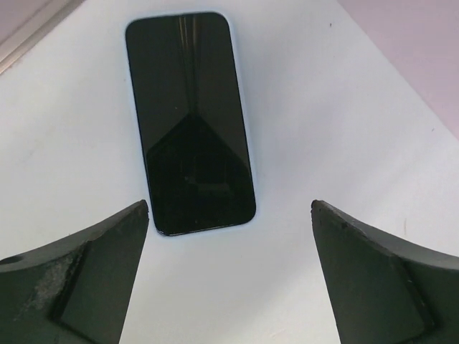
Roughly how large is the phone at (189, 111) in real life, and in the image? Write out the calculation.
Real span ≈ 14.9 cm
Edges: (174, 15), (208, 229)
Span in the image = √((208 - 174)² + (229 - 15)²) = 217 px
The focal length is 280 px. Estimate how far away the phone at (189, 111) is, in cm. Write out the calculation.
Depth = focal length × real span / span in the image = 280 × 14.9 / 217 = 19.2 cm
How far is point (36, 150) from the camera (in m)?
0.186
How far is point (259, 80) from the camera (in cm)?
19.7
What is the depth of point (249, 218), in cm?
19.7
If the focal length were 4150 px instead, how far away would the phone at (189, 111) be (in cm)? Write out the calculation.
Depth = focal length × real span / span in the image = 4150 × 14.9 / 217 = 285.0 cm
